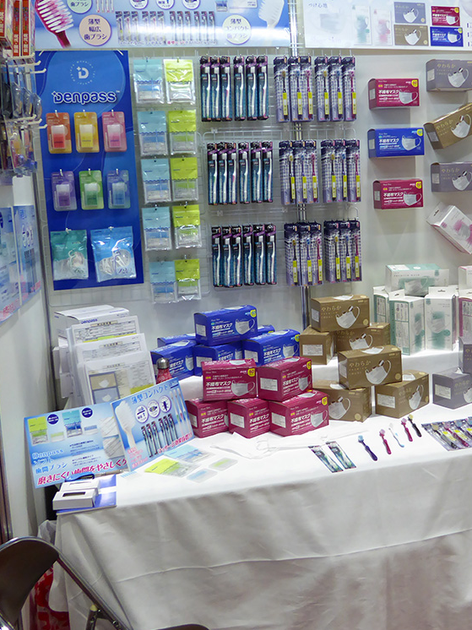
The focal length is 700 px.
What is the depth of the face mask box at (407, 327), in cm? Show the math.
Endpoints: (402, 292), (403, 354)
Actual size: about 22.3 cm
Apparent size = sqrt((403 - 402)^2 + (354 - 292)^2) = 62 px
Distance from the camera = focal length * actual size / apparent size = 700 * 22.3 / 62 = 251.8 cm
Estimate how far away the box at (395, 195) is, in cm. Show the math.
Endpoints: (373, 194), (422, 192)
Actual size: about 20.4 cm
Apparent size = sqrt((422 - 373)^2 + (194 - 192)^2) = 49 px
Distance from the camera = focal length * actual size / apparent size = 700 * 20.4 / 49 = 291.4 cm
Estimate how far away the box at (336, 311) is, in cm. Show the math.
Endpoints: (310, 316), (369, 310)
Actual size: about 21.4 cm
Apparent size = sqrt((369 - 310)^2 + (316 - 310)^2) = 59 px
Distance from the camera = focal length * actual size / apparent size = 700 * 21.4 / 59 = 253.9 cm
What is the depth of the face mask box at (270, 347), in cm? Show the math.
Endpoints: (243, 354), (298, 341)
Actual size: about 20.6 cm
Apparent size = sqrt((298 - 243)^2 + (354 - 341)^2) = 57 px
Distance from the camera = focal length * actual size / apparent size = 700 * 20.6 / 57 = 253.0 cm
